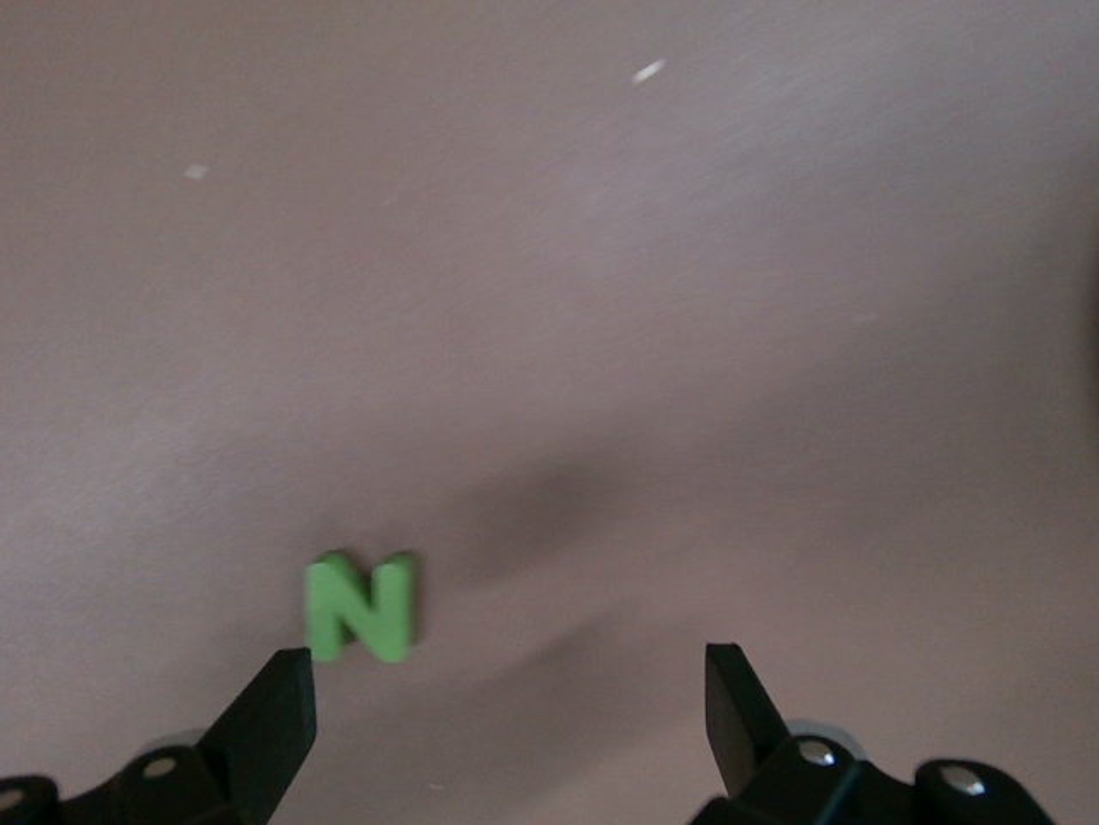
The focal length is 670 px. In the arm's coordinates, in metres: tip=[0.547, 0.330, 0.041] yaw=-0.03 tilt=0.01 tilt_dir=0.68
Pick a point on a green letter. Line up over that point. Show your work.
Green letter: pixel (375, 611)
Where the gripper would land: (517, 589)
Error right in the picture ≈ -0.043 m
Error up in the picture ≈ -0.003 m
Picture right, in the arm's axes = (cos(yaw), sin(yaw)) = (cos(-0.03), sin(-0.03)) = (1.000, -0.030)
Picture up, in the arm's axes = (-sin(yaw), cos(yaw)) = (0.030, 1.000)
Move = error right · picture right + error up · picture up = -0.043 · (1.000, -0.030) + (-0.003) · (0.030, 1.000) = (-0.043, -0.002) m
Target = tip + move = (0.547, 0.330) + (-0.043, -0.002) = (0.504, 0.328) m
Length of the move = √((-0.043)² + (-0.002)²) = 0.043 m
Lined up already (within 0.02 m)? 0.043 ≥ 0.02, so no
